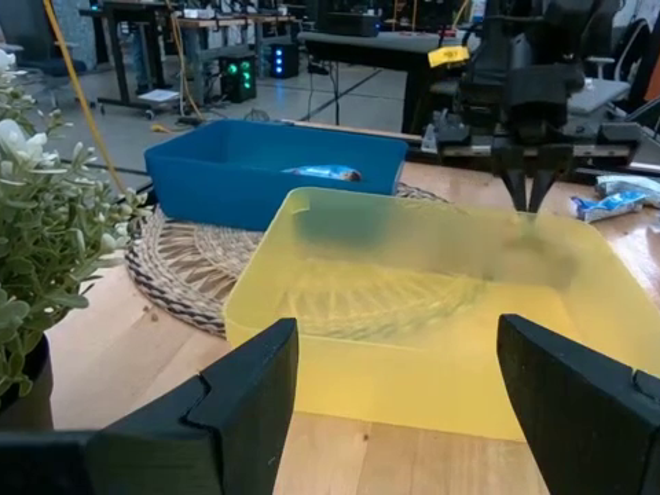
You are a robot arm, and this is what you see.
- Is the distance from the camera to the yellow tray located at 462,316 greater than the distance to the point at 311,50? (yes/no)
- No.
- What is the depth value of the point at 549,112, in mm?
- 383 mm.
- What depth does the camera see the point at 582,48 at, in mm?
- 392 mm.
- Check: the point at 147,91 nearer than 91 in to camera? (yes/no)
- No.
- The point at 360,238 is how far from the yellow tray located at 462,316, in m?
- 0.114 m.
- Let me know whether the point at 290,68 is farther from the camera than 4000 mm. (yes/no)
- Yes.
